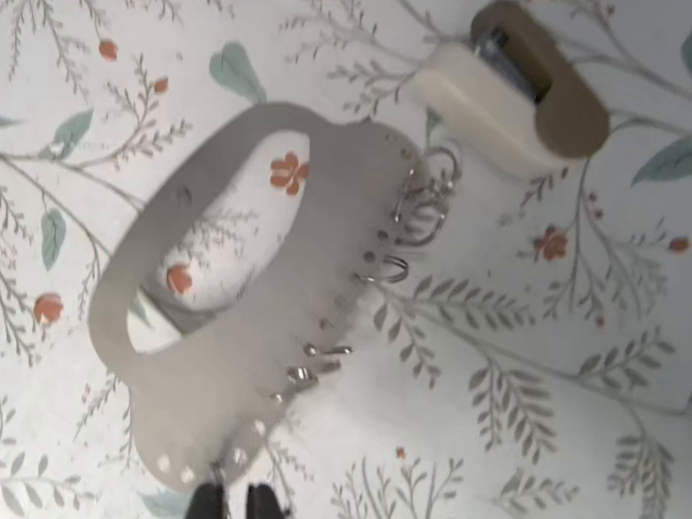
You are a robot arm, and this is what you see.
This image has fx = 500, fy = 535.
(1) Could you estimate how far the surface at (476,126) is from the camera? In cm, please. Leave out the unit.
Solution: 20.6
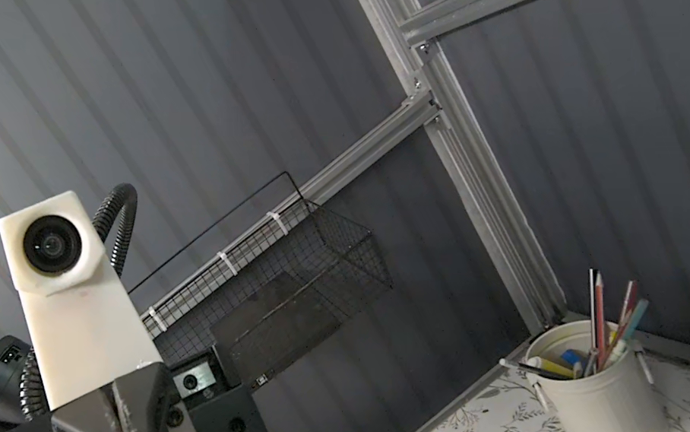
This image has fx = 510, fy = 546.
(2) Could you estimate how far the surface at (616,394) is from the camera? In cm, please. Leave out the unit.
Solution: 63.9
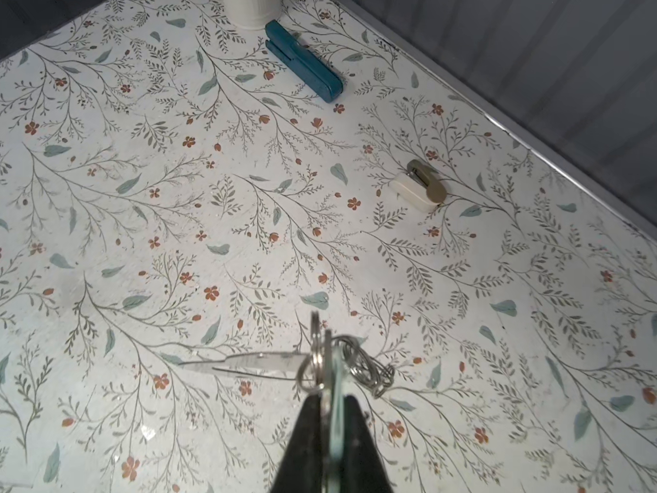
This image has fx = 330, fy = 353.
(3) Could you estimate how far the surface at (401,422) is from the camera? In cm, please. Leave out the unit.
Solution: 35.6
